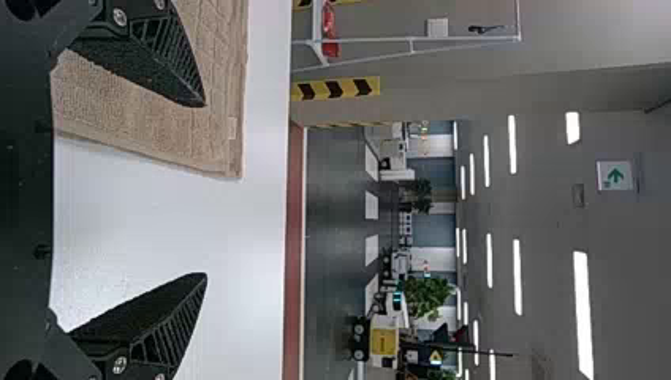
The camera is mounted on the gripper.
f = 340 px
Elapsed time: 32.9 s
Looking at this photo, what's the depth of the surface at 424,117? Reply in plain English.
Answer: In camera coordinates, the surface at 424,117 has a depth of 9.2 feet.
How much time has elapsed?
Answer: 32.9 s
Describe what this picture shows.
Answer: A sideways view from a black gripper over a white surface with a tan cloth on it, with a large indoor space with ceiling lights, plants and machinery in the background.
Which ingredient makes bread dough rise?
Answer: Yeast
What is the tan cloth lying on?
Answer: A white surface
